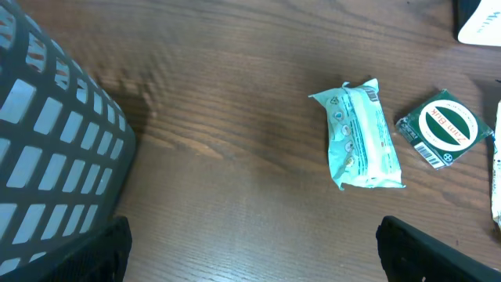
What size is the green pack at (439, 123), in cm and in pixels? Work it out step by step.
True size: about 6.2 cm
Endpoints: (425, 103), (462, 153)
Size in the image = sqrt((462 - 425)^2 + (153 - 103)^2) = 62 px
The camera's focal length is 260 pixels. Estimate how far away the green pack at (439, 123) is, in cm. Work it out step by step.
Depth = focal length * true size / size in the image = 260 * 6.2 / 62 = 26.0 cm
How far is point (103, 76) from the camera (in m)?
0.347
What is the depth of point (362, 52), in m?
0.324
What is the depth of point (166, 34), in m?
0.358
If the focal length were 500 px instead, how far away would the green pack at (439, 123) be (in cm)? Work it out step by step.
Depth = focal length * true size / size in the image = 500 * 6.2 / 62 = 50.0 cm
